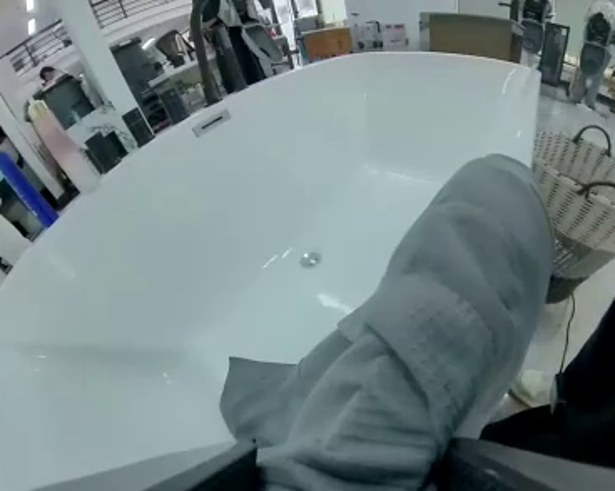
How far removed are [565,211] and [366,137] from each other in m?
0.807

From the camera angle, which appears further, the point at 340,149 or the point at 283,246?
the point at 340,149

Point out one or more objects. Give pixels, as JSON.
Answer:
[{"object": "cloth", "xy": [433, 341]}, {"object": "woven basket", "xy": [587, 202]}]

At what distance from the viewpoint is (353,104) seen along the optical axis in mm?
977

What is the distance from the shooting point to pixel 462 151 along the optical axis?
0.847 m

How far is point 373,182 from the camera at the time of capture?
1040 millimetres

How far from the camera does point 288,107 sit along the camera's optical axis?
785 mm

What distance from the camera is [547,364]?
467mm

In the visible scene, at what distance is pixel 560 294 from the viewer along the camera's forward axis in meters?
0.537

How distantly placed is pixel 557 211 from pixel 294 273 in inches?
28.38

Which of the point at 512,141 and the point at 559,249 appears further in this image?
the point at 512,141

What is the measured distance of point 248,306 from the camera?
2.414 feet

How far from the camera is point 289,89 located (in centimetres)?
77.7

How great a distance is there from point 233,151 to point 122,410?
0.680m

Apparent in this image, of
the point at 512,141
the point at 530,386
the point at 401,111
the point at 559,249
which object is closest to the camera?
the point at 530,386

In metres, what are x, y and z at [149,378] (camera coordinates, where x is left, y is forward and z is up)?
(0.414, 0.539, -0.307)

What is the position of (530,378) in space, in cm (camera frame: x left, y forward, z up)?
(-55.9, 42.3, -30.1)

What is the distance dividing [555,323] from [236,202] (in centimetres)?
103.7
